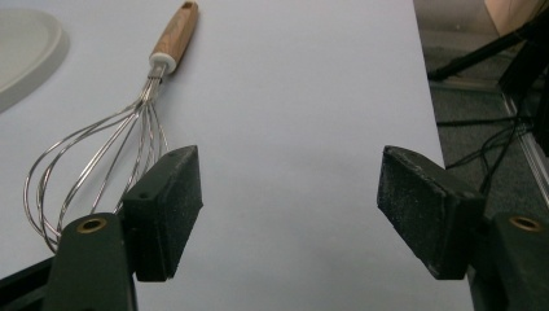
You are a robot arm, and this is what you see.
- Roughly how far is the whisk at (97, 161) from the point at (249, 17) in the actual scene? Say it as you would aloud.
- Twenty centimetres
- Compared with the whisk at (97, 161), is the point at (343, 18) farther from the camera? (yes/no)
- Yes
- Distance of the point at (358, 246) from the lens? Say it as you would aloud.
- Thirteen centimetres
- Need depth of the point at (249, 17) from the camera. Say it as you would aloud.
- Twenty-eight centimetres
